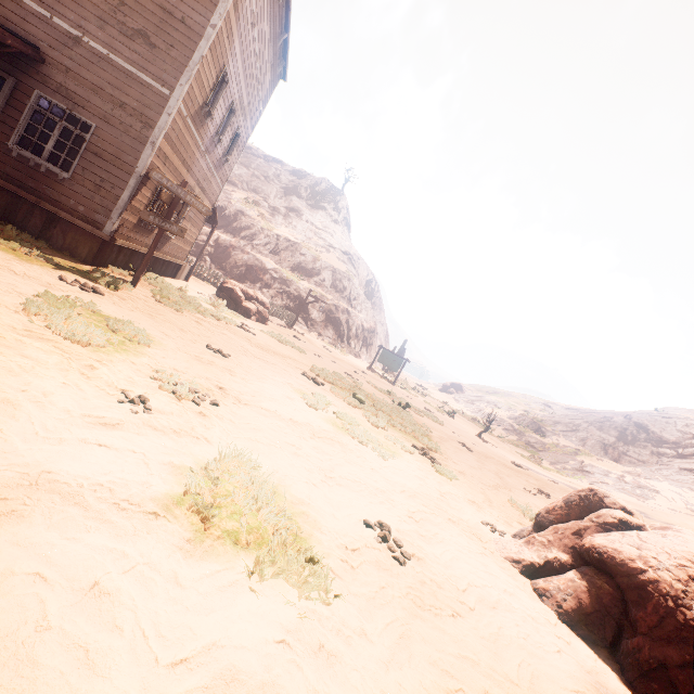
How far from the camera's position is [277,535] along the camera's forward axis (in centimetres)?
286

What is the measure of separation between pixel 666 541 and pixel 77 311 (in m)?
9.33

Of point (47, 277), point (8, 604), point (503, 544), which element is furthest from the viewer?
point (47, 277)

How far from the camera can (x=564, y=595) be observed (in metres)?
4.46

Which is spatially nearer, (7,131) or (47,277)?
(47,277)

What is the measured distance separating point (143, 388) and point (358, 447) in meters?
3.97

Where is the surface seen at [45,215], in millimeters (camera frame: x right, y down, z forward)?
(-7778, -3393, 8938)

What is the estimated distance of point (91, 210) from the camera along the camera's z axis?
9.04 meters

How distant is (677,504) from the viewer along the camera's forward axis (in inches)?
787

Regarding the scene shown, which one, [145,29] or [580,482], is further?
[580,482]

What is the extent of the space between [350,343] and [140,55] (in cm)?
2422

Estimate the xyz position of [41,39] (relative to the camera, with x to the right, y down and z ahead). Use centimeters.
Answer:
(-731, -736, 830)

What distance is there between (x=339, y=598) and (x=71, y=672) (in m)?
1.77

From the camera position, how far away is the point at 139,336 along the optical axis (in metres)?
6.09

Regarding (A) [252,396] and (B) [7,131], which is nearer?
(A) [252,396]

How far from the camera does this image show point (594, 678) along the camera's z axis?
3.51 metres

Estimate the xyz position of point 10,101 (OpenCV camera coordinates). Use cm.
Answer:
(-811, -592, 836)

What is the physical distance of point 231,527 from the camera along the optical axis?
2.83 meters

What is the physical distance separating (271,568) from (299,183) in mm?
55127

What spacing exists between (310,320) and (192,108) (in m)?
18.3

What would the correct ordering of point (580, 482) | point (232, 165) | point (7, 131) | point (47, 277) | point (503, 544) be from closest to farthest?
1. point (503, 544)
2. point (47, 277)
3. point (7, 131)
4. point (232, 165)
5. point (580, 482)

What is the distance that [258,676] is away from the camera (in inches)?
73.9

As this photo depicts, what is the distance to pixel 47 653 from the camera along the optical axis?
1503mm
